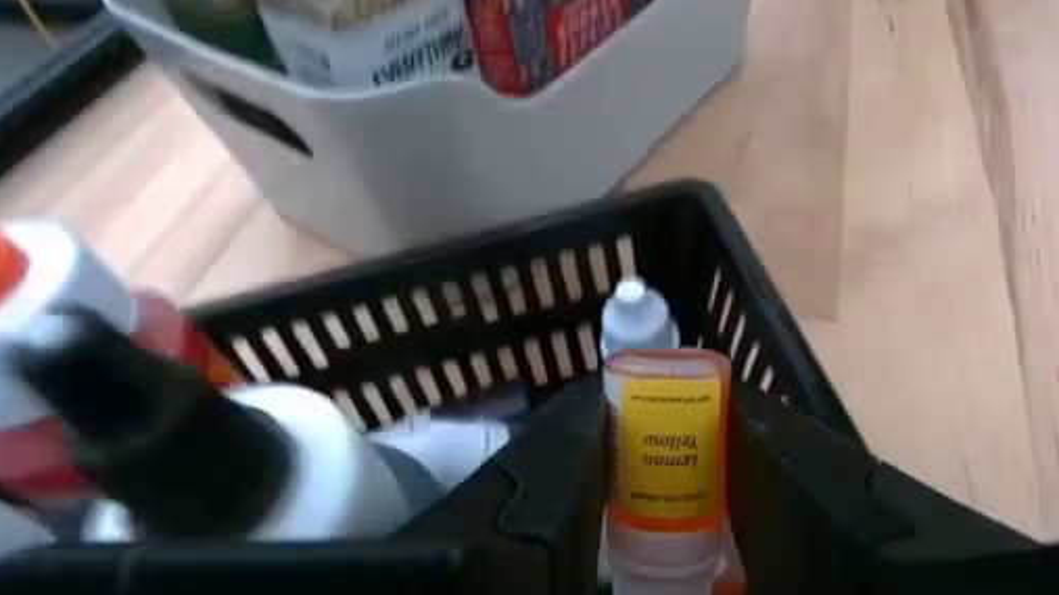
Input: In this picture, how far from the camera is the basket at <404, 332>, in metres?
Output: That's 0.16 m.
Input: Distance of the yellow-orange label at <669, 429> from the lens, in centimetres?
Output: Looks like 9 cm.
